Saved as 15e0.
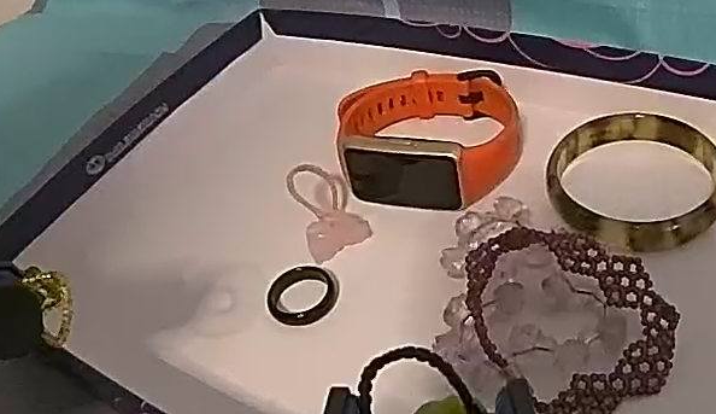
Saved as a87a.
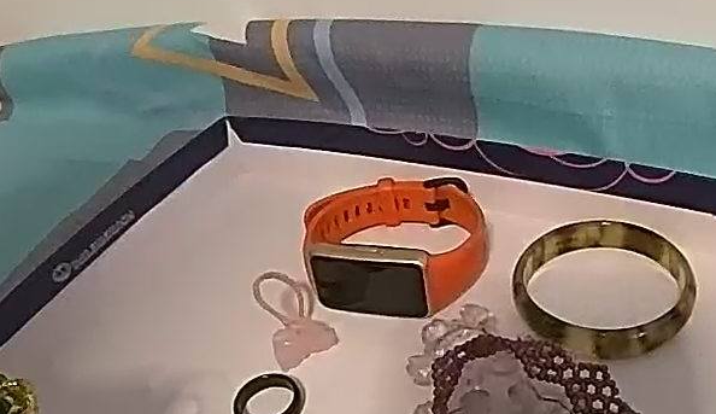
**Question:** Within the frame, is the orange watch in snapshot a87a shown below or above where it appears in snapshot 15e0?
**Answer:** Below

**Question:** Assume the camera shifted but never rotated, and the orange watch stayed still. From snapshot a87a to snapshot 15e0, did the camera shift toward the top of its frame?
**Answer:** No

